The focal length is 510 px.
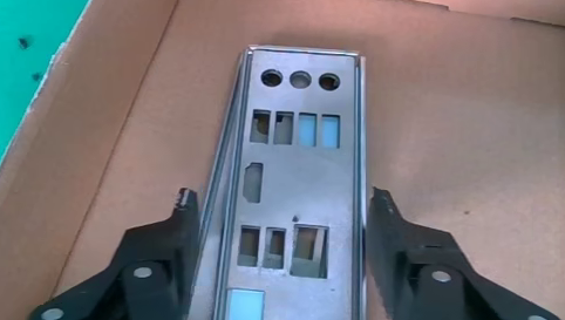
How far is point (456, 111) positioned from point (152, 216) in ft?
0.431

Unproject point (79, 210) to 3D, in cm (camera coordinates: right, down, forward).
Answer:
(-7.8, 1.9, 19.1)

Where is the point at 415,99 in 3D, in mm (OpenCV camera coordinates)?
(56, -25, 220)

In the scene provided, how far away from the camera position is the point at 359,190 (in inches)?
7.29

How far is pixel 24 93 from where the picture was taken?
0.751 feet

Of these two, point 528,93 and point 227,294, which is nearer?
point 227,294

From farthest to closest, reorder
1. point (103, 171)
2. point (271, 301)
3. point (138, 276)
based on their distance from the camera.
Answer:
point (103, 171) > point (271, 301) > point (138, 276)

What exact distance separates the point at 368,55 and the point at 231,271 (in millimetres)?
117

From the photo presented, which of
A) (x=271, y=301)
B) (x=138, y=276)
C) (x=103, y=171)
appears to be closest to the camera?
(x=138, y=276)

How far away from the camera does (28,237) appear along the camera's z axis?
16.4 cm

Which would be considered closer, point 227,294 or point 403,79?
point 227,294

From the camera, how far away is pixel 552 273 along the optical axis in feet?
0.608

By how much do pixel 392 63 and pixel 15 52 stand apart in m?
0.175

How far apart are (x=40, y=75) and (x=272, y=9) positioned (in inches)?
4.41

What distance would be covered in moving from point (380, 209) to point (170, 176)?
90 millimetres

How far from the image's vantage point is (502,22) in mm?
239

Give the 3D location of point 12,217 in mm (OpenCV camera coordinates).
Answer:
(-85, 18, 155)

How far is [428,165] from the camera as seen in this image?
206 millimetres

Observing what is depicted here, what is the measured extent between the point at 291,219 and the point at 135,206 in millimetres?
65

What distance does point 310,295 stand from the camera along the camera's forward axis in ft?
0.547

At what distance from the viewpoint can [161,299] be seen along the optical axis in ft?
0.351

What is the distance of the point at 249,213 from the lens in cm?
18.0

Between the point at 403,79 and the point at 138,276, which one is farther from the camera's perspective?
the point at 403,79
